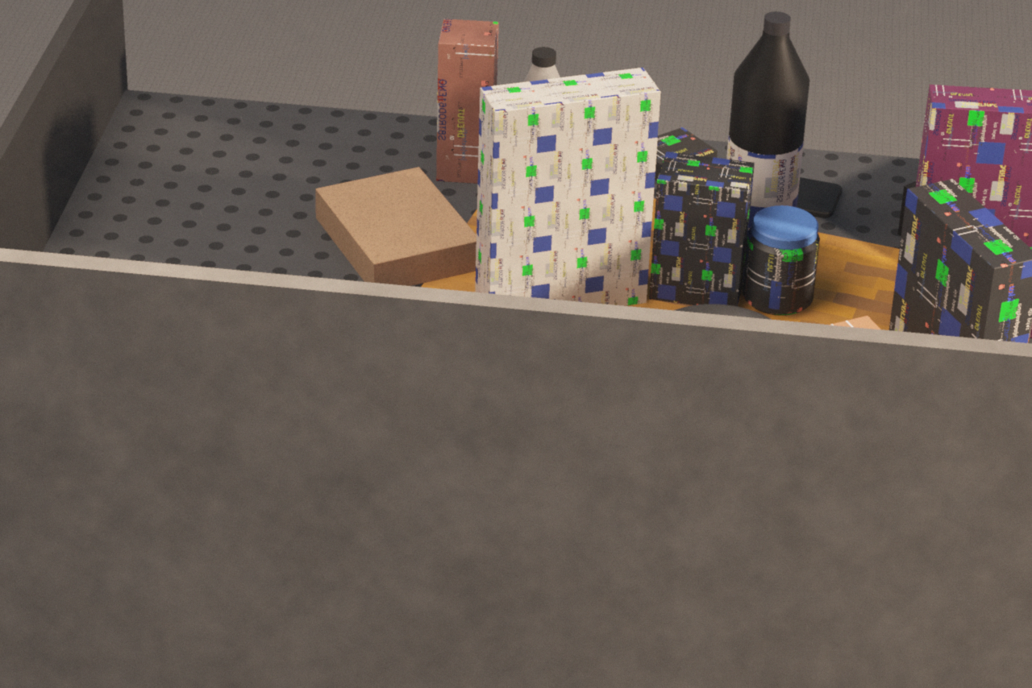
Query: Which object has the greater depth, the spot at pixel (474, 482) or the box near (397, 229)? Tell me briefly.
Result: It's the box near (397, 229).
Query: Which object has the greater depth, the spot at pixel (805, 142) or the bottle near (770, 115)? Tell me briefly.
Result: It's the spot at pixel (805, 142).
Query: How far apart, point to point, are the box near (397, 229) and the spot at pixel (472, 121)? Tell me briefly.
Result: Just about 0.21 meters.
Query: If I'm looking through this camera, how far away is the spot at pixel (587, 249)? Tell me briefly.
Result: It's roughly 3.04 meters from the lens.
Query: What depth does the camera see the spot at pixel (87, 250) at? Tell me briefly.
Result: 3.16 meters from the camera.
